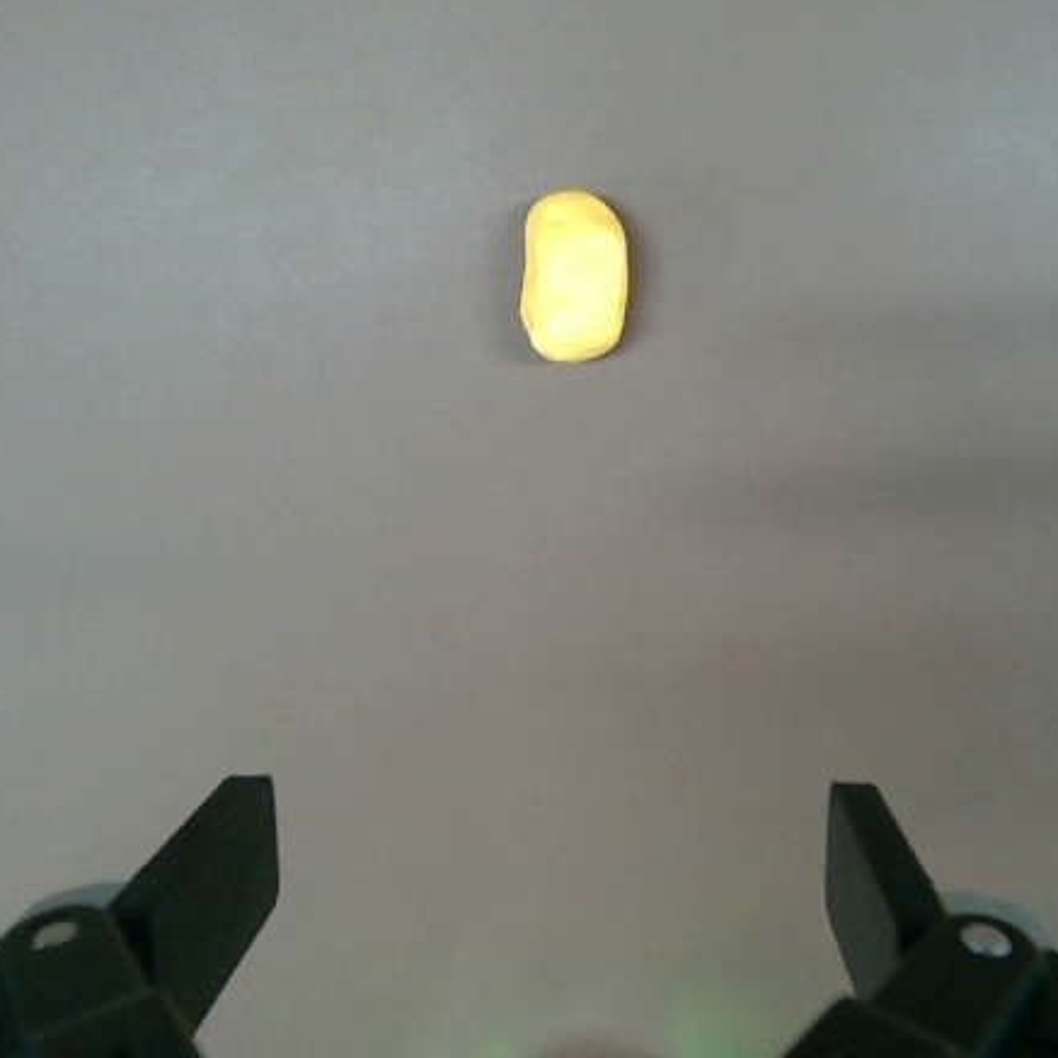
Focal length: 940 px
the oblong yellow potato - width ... 56 mm
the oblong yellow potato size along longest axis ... 89 mm
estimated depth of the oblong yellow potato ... 488 mm
